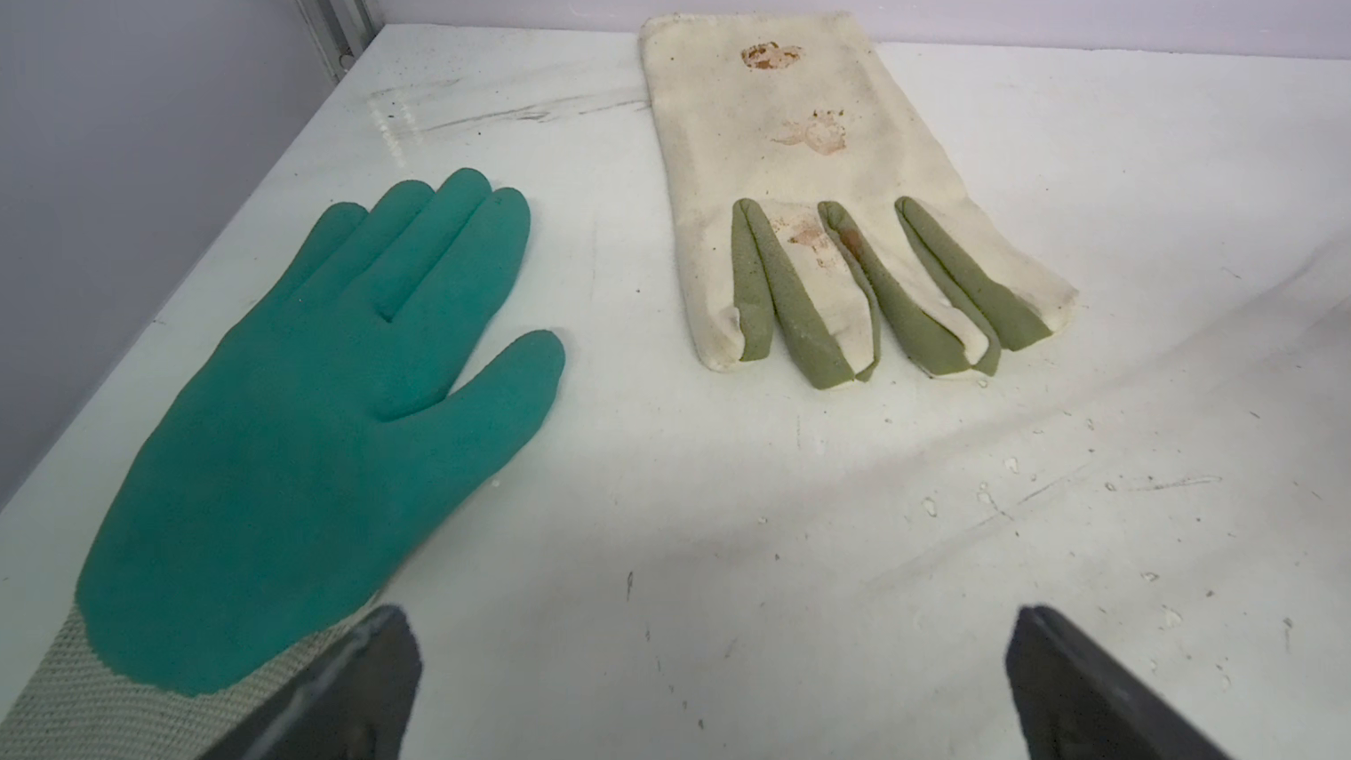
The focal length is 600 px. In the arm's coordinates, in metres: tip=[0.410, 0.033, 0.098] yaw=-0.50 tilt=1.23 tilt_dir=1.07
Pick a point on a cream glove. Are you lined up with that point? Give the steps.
Cream glove: at (814, 164)
Where the gripper would land if lowered vertically: (724, 743)
Error right in the image ≈ 0.043 m
Error up in the image ≈ 0.208 m
Image right, in the arm's axes = (cos(yaw), sin(yaw)) = (cos(-0.50), sin(-0.50)) = (0.878, -0.479)
Image up, in the arm's axes = (-sin(yaw), cos(yaw)) = (0.479, 0.878)
Move = error right × image right + error up × image up = 0.043 × (0.878, -0.479) + 0.208 × (0.479, 0.878) = (0.137, 0.162) m
Goal = tip + move = (0.410, 0.033) + (0.137, 0.162) = (0.547, 0.195) m
Distance to move = √(0.137² + 0.162²) = 0.212 m
Lined up (within 0.02 m)? 0.212 ≥ 0.02, so no
